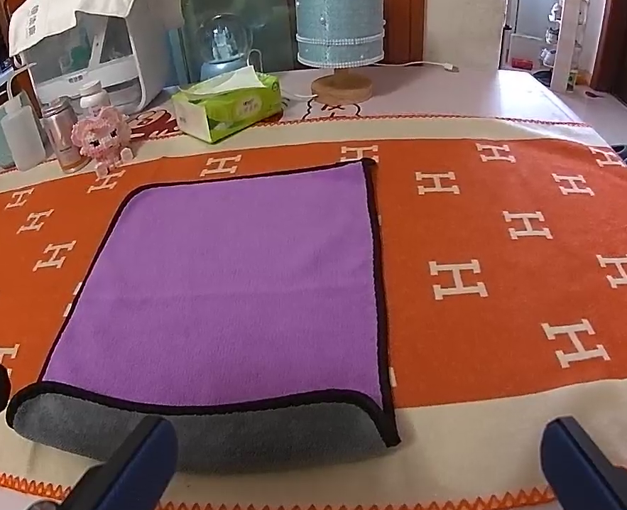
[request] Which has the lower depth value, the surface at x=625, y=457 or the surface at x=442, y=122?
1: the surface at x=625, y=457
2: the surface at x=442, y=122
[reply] 1
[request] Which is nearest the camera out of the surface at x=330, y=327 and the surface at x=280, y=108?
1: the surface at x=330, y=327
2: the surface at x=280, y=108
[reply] 1
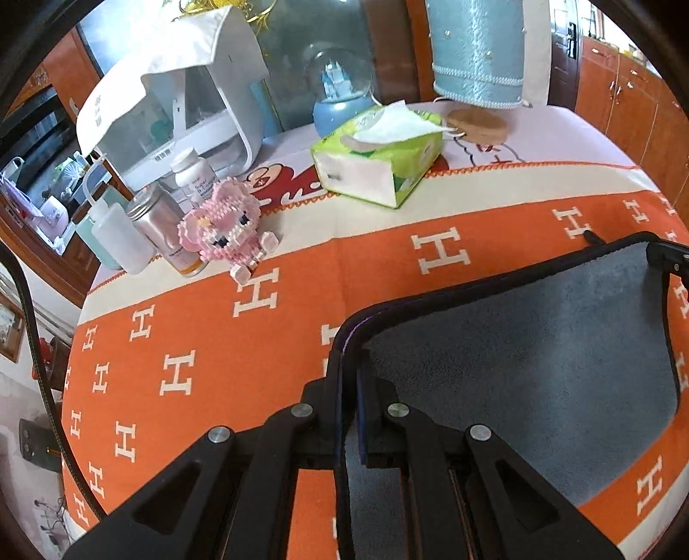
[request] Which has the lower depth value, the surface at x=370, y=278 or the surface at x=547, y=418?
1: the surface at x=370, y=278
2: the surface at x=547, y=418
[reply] 2
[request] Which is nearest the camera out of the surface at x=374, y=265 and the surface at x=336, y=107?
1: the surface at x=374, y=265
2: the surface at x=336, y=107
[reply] 1
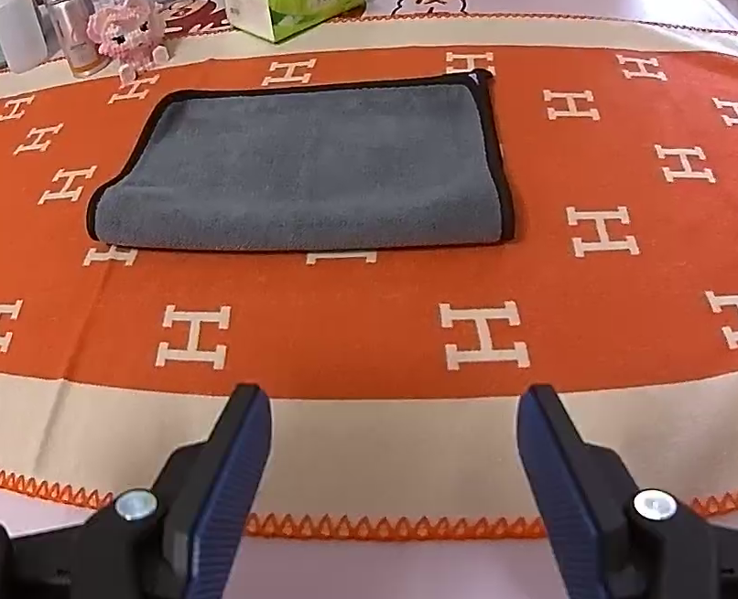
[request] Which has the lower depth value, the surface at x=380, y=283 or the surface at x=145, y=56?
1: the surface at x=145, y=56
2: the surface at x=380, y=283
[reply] 2
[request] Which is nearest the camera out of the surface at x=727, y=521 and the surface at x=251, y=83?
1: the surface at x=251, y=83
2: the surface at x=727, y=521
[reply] 2
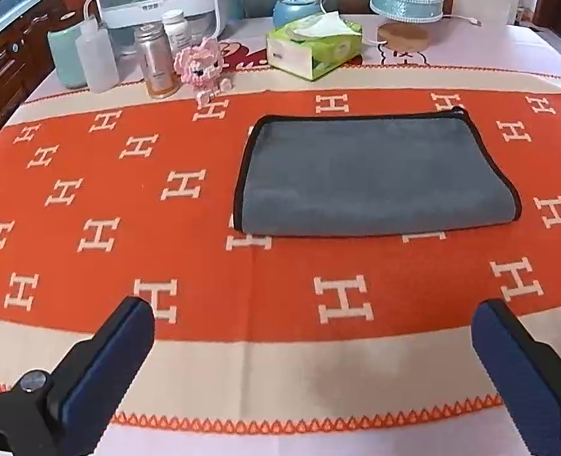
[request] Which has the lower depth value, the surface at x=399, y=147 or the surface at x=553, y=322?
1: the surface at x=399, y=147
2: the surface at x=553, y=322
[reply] 2
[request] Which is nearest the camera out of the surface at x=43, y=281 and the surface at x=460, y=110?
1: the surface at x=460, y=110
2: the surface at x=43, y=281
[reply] 2
